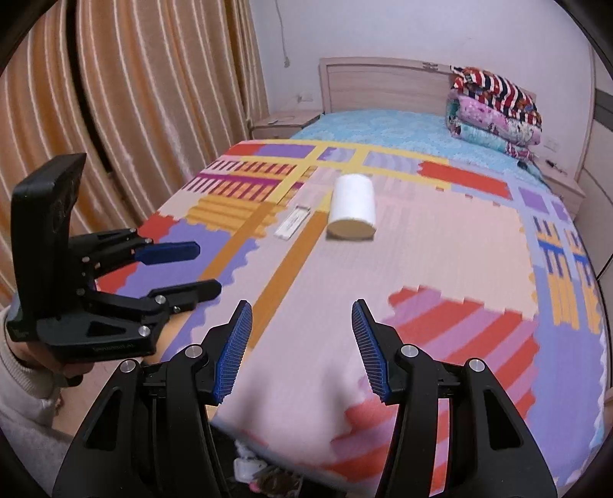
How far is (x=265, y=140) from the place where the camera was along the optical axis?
0.534 m

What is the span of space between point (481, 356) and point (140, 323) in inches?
10.49

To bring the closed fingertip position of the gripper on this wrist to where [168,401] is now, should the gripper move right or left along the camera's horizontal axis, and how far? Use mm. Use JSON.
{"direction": "left", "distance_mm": 41}

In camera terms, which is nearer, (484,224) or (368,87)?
(484,224)

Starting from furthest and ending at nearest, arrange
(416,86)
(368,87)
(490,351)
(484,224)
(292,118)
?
1. (292,118)
2. (368,87)
3. (416,86)
4. (484,224)
5. (490,351)

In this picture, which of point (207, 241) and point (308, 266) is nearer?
point (308, 266)

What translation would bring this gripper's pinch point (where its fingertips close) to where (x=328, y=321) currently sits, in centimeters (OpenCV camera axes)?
(1.9, 2.9, 8.0)

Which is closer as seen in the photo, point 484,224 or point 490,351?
point 490,351

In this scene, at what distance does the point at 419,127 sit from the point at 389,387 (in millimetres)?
1627

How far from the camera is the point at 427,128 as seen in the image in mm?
1234

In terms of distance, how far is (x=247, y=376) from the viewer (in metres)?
0.182

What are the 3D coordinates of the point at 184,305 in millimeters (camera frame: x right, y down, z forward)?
(-81, 37, 139)

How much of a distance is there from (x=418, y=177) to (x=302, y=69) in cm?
195.7

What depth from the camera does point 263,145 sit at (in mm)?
509

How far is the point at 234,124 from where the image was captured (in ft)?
5.414

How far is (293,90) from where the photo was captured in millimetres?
1807

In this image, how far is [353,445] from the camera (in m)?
0.130

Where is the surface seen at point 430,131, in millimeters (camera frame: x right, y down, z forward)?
(774, -736, 1187)

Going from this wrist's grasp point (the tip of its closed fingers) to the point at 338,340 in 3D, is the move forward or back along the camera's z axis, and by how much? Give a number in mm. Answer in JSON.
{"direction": "forward", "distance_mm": 66}

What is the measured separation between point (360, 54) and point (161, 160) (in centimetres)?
164.7

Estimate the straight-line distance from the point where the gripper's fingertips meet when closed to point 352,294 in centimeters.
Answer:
10.5

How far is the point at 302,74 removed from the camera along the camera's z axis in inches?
65.47

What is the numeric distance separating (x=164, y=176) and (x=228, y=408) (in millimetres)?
1509

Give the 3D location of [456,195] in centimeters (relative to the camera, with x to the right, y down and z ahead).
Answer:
(22.8, -8.4, 30.0)

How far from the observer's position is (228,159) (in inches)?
19.43

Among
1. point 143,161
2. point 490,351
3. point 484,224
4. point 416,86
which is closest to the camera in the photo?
point 490,351

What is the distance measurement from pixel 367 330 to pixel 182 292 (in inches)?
4.76
